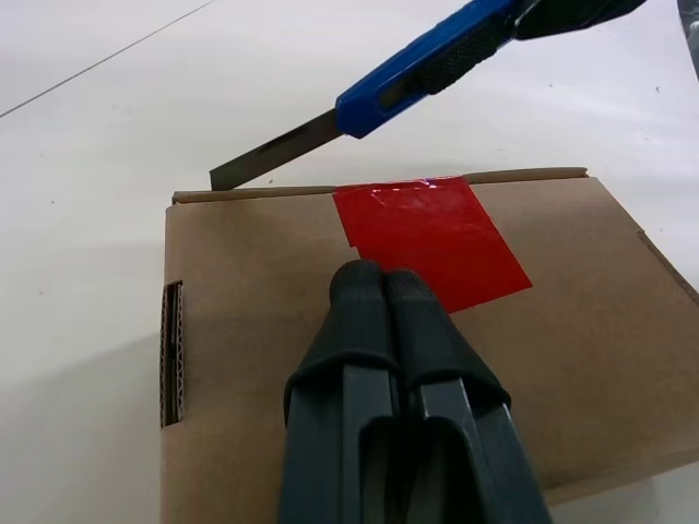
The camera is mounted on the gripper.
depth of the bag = Not found.
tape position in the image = 433,239
